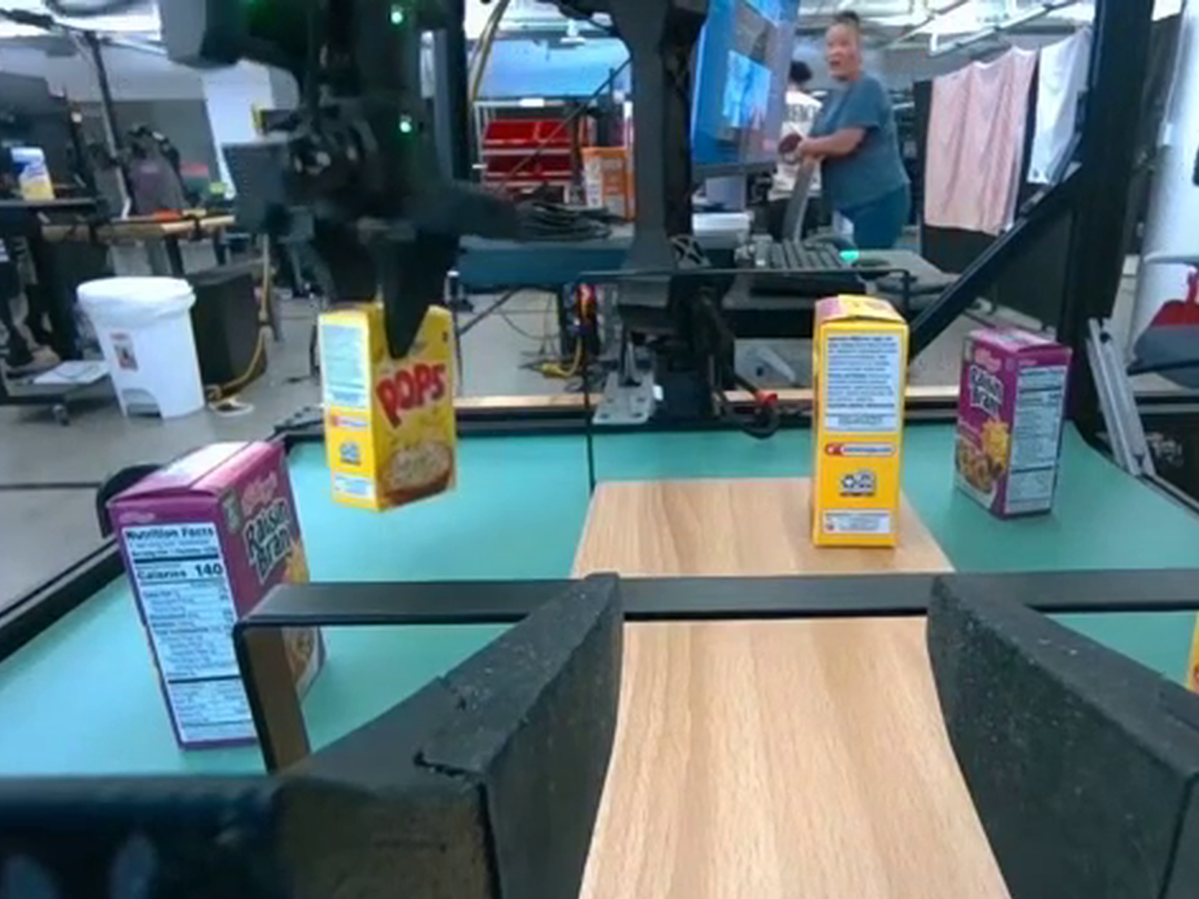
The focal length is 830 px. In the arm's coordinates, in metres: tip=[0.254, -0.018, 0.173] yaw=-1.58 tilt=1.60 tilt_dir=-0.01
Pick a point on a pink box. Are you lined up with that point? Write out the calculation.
Pink box: at (207, 529)
Where the gripper would land if lowered vertically: below the image
Gap right in the image ≈ -0.214 m
Gap up in the image ≈ 0.210 m
Image right, in the arm's axes = (cos(yaw), sin(yaw)) = (cos(-1.58), sin(-1.58)) = (-0.009, -1.000)
Image up, in the arm's axes = (-sin(yaw), cos(yaw)) = (1.000, -0.009)
Move = gap right × image right + gap up × image up = -0.214 × (-0.009, -1.000) + 0.210 × (1.000, -0.009) = (0.212, 0.212) m
Goal = tip + move = (0.254, -0.018) + (0.212, 0.212) = (0.466, 0.194) m
Length of the move = √(0.212² + 0.212²) = 0.300 m
Lined up (within 0.02 m)? 0.300 ≥ 0.02, so no
